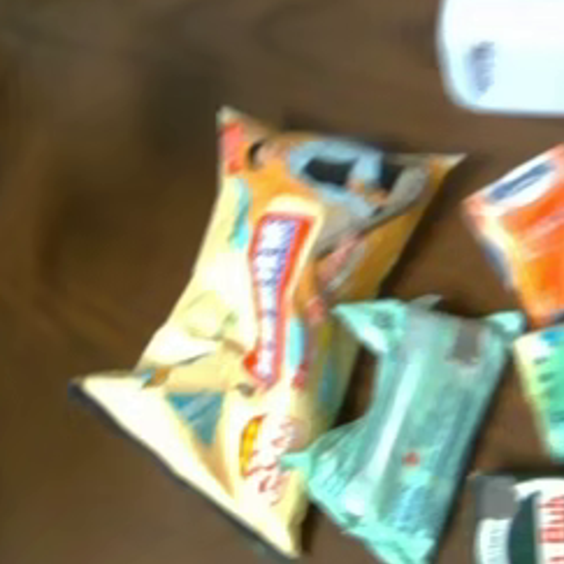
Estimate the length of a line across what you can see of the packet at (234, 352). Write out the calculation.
Actual size ≈ 17.7 cm
Edge pixels: (182, 479), (322, 138)
Size in pixels = sqrt((322 - 182)^2 + (479 - 138)^2) = 369 px
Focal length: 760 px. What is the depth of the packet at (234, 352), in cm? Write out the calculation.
Depth = focal length * actual size / size in pixels = 760 * 17.7 / 369 = 36.5 cm
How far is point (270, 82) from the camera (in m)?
0.483
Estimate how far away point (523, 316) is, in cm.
34.0
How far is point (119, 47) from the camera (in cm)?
57.2
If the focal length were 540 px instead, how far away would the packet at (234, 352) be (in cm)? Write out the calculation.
Depth = focal length * actual size / size in pixels = 540 * 17.7 / 369 = 25.9 cm
